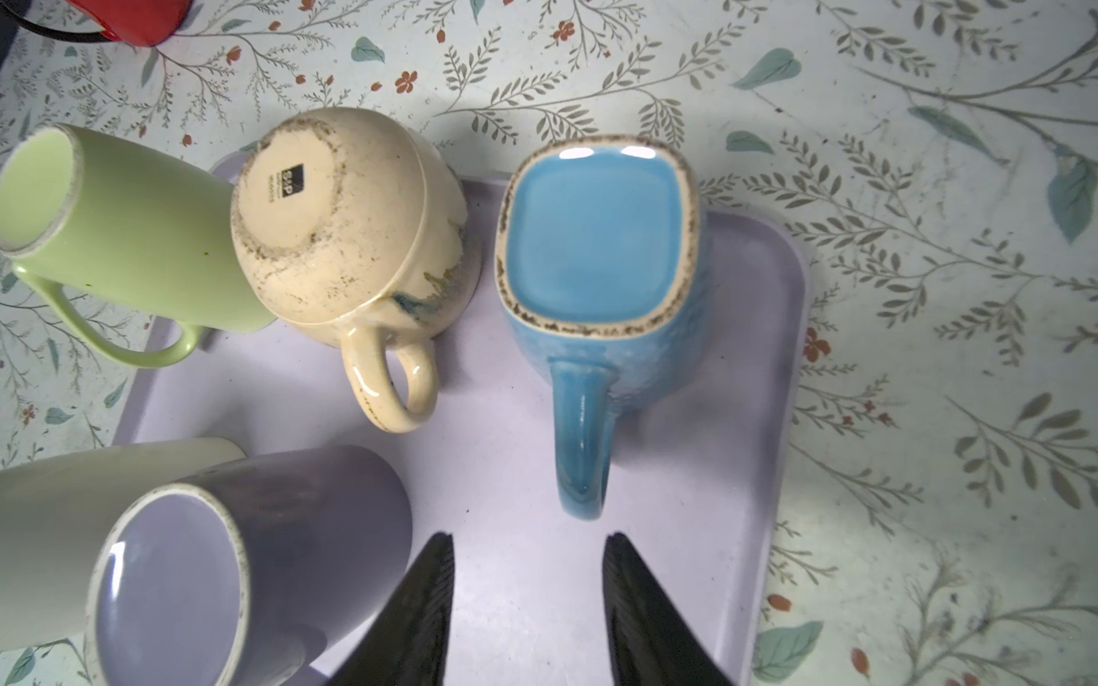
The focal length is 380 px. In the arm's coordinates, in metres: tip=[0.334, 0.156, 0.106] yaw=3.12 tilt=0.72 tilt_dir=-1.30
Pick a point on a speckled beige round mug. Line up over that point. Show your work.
Speckled beige round mug: at (350, 219)
Where the gripper would land: (555, 515)
Gap right in the image ≈ -0.065 m
Gap up in the image ≈ 0.098 m
Image right, in the arm's axes = (cos(yaw), sin(yaw)) = (cos(3.12), sin(3.12)) = (-1.000, 0.022)
Image up, in the arm's axes = (-sin(yaw), cos(yaw)) = (-0.022, -1.000)
Move = gap right × image right + gap up × image up = -0.065 × (-1.000, 0.022) + 0.098 × (-0.022, -1.000) = (0.063, -0.099) m
Goal = tip + move = (0.334, 0.156) + (0.063, -0.099) = (0.397, 0.057) m
Distance to move = √(0.063² + (-0.099)²) = 0.117 m
Lined up before moving (within 0.02 m)? 0.117 ≥ 0.02, so no
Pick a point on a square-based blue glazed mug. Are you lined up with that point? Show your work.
Square-based blue glazed mug: at (593, 238)
Where the gripper would land: (555, 515)
Gap right in the image ≈ 0.020 m
Gap up in the image ≈ 0.071 m
Image right, in the arm's axes = (cos(yaw), sin(yaw)) = (cos(3.12), sin(3.12)) = (-1.000, 0.022)
Image up, in the arm's axes = (-sin(yaw), cos(yaw)) = (-0.022, -1.000)
Move = gap right × image right + gap up × image up = 0.020 × (-1.000, 0.022) + 0.071 × (-0.022, -1.000) = (-0.022, -0.071) m
Goal = tip + move = (0.334, 0.156) + (-0.022, -0.071) = (0.312, 0.085) m
Distance to move = √((-0.022)² + (-0.071)²) = 0.074 m
Lined up (within 0.02 m)? 0.074 ≥ 0.02, so no
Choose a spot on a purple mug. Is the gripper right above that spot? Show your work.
Purple mug: at (298, 535)
Where the gripper would land: (555, 515)
Gap right in the image ≈ -0.095 m
Gap up in the image ≈ -0.008 m
Image right, in the arm's axes = (cos(yaw), sin(yaw)) = (cos(3.12), sin(3.12)) = (-1.000, 0.022)
Image up, in the arm's axes = (-sin(yaw), cos(yaw)) = (-0.022, -1.000)
Move = gap right × image right + gap up × image up = -0.095 × (-1.000, 0.022) + (-0.008) × (-0.022, -1.000) = (0.095, 0.006) m
Goal = tip + move = (0.334, 0.156) + (0.095, 0.006) = (0.429, 0.162) m
Distance to move = √(0.095² + 0.006²) = 0.095 m
Lined up (within 0.02 m)? 0.095 ≥ 0.02, so no
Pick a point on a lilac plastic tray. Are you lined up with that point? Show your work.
Lilac plastic tray: at (683, 475)
Where the gripper would land: (555, 515)
Gap right in the image ≈ 0.050 m
Gap up in the image ≈ 0.008 m
Image right, in the arm's axes = (cos(yaw), sin(yaw)) = (cos(3.12), sin(3.12)) = (-1.000, 0.022)
Image up, in the arm's axes = (-sin(yaw), cos(yaw)) = (-0.022, -1.000)
Move = gap right × image right + gap up × image up = 0.050 × (-1.000, 0.022) + 0.008 × (-0.022, -1.000) = (-0.050, -0.007) m
Goal = tip + move = (0.334, 0.156) + (-0.050, -0.007) = (0.284, 0.149) m
Distance to move = √((-0.050)² + (-0.007)²) = 0.050 m
Lined up (within 0.02 m)? 0.050 ≥ 0.02, so no
